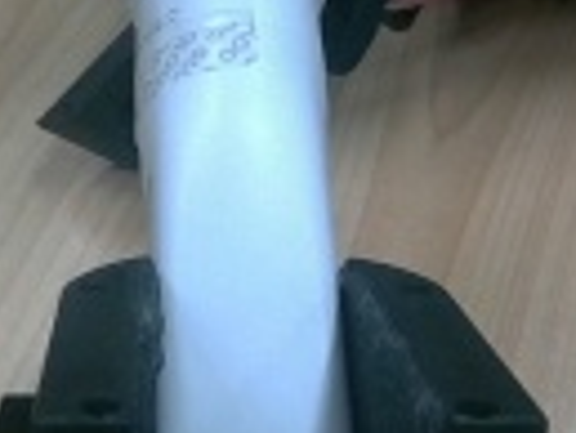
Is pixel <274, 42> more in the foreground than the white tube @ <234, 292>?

nope

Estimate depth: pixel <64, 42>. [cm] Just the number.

24.5

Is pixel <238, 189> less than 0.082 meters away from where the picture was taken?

nope

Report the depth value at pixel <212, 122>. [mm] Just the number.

116

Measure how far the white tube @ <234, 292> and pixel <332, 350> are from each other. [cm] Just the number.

1.2

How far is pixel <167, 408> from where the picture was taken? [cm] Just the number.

9.3

